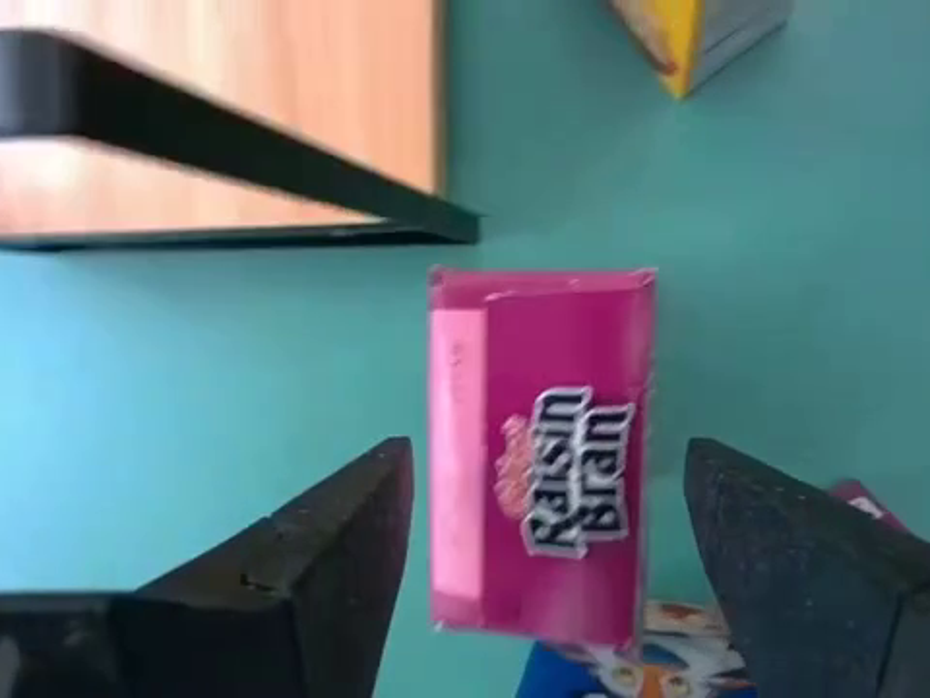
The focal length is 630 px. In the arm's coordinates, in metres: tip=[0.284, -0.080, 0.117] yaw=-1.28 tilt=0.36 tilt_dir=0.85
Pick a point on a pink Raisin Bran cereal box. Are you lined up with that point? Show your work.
Pink Raisin Bran cereal box: pixel (543, 450)
Going straight down, the gripper lands at: (552, 465)
Error right in the picture ≈ -0.001 m
Error up in the picture ≈ 0.002 m
Picture right, in the arm's axes = (cos(yaw), sin(yaw)) = (cos(-1.28), sin(-1.28)) = (0.287, -0.958)
Picture up, in the arm's axes = (-sin(yaw), cos(yaw)) = (0.958, 0.287)
Move = error right × picture right + error up × picture up = -0.001 × (0.287, -0.958) + 0.002 × (0.958, 0.287) = (0.002, 0.002) m
Target = tip + move = (0.284, -0.080) + (0.002, 0.002) = (0.286, -0.078) m
Distance to move = √(0.002² + 0.002²) = 0.003 m
Lined up (within 0.02 m)? 0.003 < 0.02, so yes
